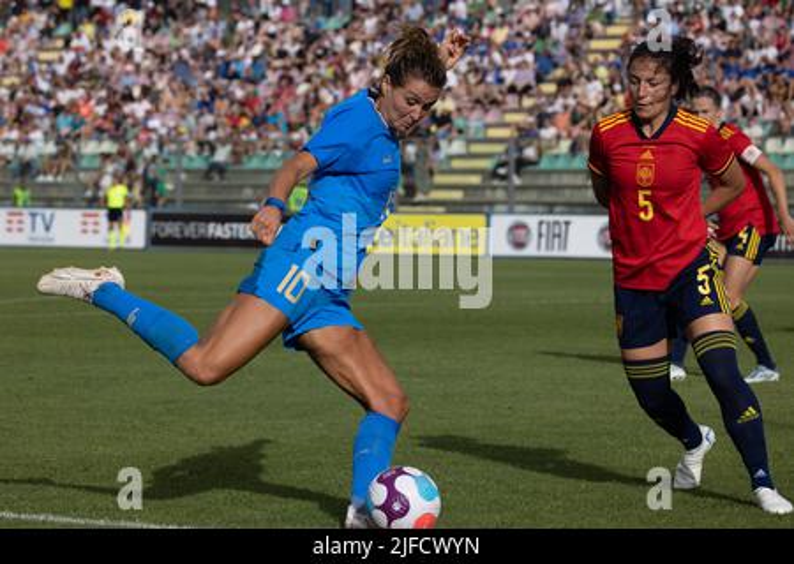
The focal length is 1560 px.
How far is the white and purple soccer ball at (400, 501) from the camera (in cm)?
692.6
